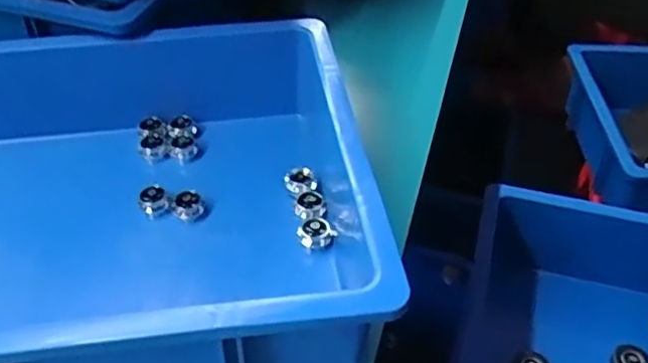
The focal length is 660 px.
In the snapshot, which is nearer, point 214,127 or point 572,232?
point 214,127

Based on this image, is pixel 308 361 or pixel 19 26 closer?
pixel 308 361

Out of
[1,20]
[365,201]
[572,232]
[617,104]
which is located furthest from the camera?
[617,104]

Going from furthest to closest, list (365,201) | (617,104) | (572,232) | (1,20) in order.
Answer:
(617,104) > (572,232) > (1,20) > (365,201)

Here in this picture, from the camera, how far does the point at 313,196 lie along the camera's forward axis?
51.1 cm

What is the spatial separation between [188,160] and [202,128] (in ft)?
0.15

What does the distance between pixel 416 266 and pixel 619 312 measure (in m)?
0.34

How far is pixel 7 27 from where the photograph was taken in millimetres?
552

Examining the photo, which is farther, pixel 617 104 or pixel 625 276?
pixel 617 104

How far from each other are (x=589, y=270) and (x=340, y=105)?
1.438 feet

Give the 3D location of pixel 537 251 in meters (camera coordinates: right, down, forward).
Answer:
(0.248, 0.082, 0.769)

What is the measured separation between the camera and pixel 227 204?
524 mm

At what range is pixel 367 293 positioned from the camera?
349 mm

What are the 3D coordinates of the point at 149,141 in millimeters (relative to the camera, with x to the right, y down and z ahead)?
(-147, -34, 556)

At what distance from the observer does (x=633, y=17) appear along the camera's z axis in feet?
3.54

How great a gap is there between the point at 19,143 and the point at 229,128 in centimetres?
17.9

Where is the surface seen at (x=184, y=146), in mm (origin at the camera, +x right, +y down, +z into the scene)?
(-117, -30, 555)

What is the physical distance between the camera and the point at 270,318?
1.115 feet

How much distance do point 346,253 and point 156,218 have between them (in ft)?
0.49

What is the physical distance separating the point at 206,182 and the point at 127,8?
0.16 meters

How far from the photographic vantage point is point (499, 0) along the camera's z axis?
1.21 m

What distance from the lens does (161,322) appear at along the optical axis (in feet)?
1.10

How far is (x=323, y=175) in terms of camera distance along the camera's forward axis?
0.52 metres
